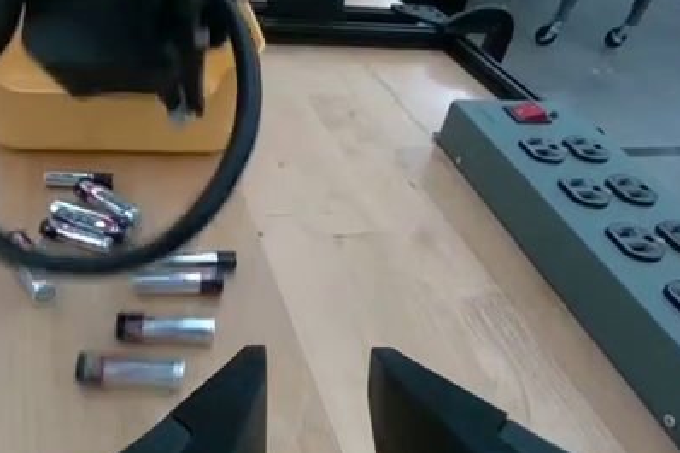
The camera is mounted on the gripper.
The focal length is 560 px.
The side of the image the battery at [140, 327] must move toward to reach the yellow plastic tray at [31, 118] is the left.
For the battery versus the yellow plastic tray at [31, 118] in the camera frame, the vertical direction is down.
